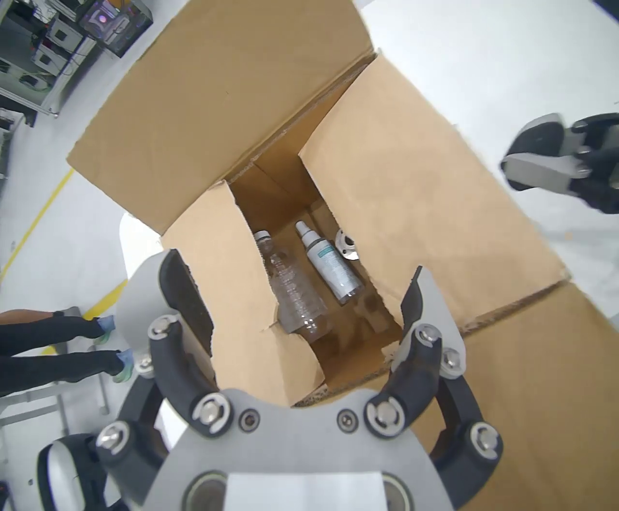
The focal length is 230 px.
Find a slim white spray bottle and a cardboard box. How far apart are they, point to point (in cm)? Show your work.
Slim white spray bottle: at (329, 263), depth ≈ 30.1 cm
Cardboard box: at (209, 97), depth ≈ 20.2 cm
Gap in the image plane ≈ 19.4 cm
Depth gap = 30.1 - 20.2 = 9.9 cm
Total distance = sqrt(gap in the image plane^2 + depth gap^2) = sqrt(19.4^2 + 9.9^2) = 21.8 cm
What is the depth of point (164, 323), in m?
0.078
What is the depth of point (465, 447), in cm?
6.1
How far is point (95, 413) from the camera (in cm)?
146.7
